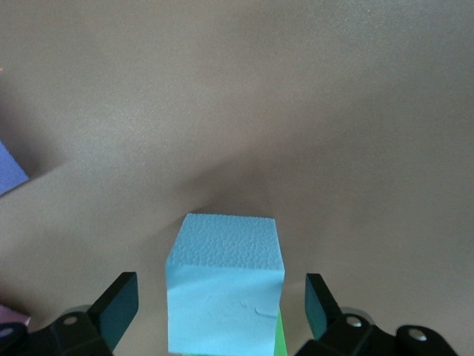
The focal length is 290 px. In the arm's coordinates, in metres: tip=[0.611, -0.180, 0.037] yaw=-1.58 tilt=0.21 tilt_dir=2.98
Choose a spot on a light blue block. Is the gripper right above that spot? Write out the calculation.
Light blue block: pixel (226, 293)
Spot straight below the gripper: (221, 289)
Gap right in the image ≈ 0.004 m
Gap up in the image ≈ 0.009 m
Image right, in the arm's axes = (cos(yaw), sin(yaw)) = (cos(-1.58), sin(-1.58)) = (-0.009, -1.000)
Image up, in the arm's axes = (-sin(yaw), cos(yaw)) = (1.000, -0.009)
Move = gap right · image right + gap up · image up = 0.004 · (-0.009, -1.000) + 0.009 · (1.000, -0.009) = (0.009, -0.004) m
Target = tip + move = (0.611, -0.180) + (0.009, -0.004) = (0.620, -0.184) m
Length of the move = √(0.009² + (-0.004)²) = 0.010 m
Lined up (within 0.02 m)? 0.010 < 0.02, so yes
